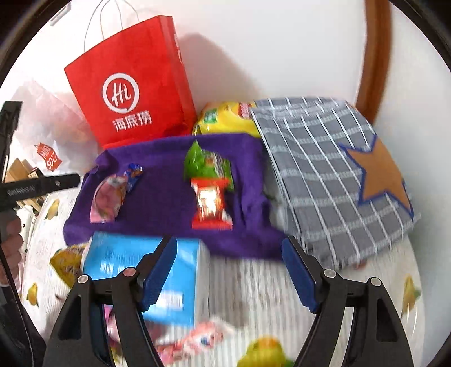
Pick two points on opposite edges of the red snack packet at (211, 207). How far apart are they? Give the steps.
Actual span ≈ 6.9 cm
Endpoints: (211, 178), (212, 229)
Span in pixels = √((212 − 211)² + (229 − 178)²) = 51 px
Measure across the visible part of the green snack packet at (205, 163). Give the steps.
Actual span ≈ 7.3 cm
Endpoints: (185, 158), (230, 169)
Span in pixels = √((230 − 185)² + (169 − 158)²) = 46 px
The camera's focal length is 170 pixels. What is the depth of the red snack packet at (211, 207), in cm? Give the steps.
Distance from the camera = focal length × actual span ÷ span in pixels = 170 × 6.9 ÷ 51 = 23.0 cm
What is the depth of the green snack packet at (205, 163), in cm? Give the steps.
Distance from the camera = focal length × actual span ÷ span in pixels = 170 × 7.3 ÷ 46 = 27.0 cm
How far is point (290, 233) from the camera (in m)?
0.204
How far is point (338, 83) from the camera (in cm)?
32.8
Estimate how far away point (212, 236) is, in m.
0.193
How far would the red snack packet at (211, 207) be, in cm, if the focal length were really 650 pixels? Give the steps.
Distance from the camera = focal length × actual span ÷ span in pixels = 650 × 6.9 ÷ 51 = 87.9 cm
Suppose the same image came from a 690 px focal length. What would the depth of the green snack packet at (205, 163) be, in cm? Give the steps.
Distance from the camera = focal length × actual span ÷ span in pixels = 690 × 7.3 ÷ 46 = 109.5 cm
